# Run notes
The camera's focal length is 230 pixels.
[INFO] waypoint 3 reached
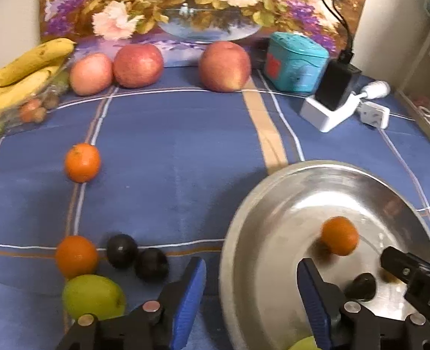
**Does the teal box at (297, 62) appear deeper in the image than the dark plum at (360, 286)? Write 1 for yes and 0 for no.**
1

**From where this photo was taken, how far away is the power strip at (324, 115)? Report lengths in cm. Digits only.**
27.5

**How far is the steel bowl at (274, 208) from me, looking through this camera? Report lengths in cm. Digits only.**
19.2

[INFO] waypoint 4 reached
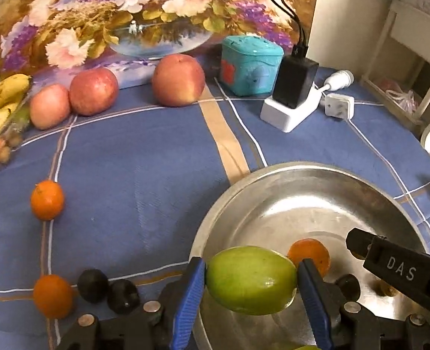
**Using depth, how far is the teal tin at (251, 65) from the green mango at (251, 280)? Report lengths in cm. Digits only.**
29.3

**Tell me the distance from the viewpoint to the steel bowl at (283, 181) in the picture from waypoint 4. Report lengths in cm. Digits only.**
20.5

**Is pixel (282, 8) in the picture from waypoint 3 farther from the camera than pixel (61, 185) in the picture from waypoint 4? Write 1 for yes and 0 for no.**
1

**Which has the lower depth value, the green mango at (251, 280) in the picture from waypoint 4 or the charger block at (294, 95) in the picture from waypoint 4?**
green mango

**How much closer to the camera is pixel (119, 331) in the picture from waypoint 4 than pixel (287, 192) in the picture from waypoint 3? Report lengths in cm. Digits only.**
13.3

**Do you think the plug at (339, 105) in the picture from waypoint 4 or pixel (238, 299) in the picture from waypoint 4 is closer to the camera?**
pixel (238, 299) in the picture from waypoint 4

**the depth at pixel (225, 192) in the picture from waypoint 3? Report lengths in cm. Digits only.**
21.2

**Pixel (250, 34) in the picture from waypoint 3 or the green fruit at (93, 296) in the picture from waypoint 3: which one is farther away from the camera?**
pixel (250, 34) in the picture from waypoint 3

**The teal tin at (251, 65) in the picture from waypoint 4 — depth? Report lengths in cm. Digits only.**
30.3

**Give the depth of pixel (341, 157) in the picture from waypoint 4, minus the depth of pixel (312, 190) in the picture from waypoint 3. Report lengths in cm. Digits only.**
6.0

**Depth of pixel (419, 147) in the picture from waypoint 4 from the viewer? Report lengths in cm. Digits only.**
32.6

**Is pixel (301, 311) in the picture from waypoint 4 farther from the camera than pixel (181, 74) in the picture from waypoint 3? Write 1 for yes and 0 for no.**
0

